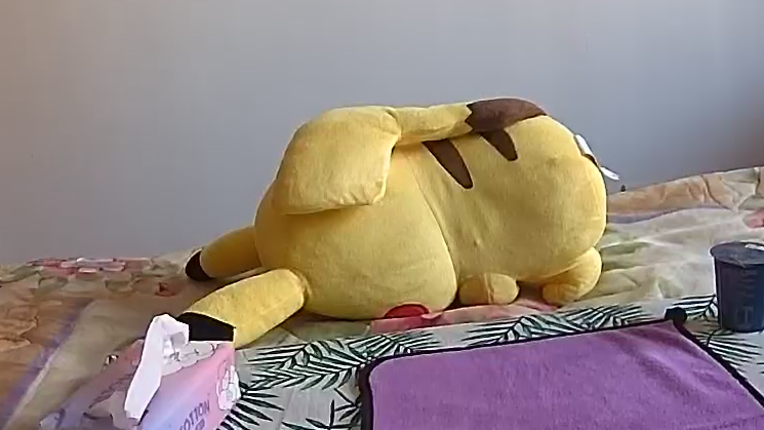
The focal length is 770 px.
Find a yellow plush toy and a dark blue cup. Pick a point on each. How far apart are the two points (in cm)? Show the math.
Yellow plush toy: pixel (385, 208), depth ≈ 78.2 cm
Dark blue cup: pixel (744, 268), depth ≈ 60.4 cm
Difference in the image plane ≈ 31.4 cm
Depth difference = 78.2 − 60.4 = 17.8 cm
Straight-line distance = √(difference in the image plane² + depth difference²) = √(31.4² + 17.8²) = 36.1 cm
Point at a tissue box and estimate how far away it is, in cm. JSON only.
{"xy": [192, 402], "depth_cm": 51.7}
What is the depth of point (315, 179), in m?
0.757
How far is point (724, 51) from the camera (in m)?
1.736
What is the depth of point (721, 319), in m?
0.643
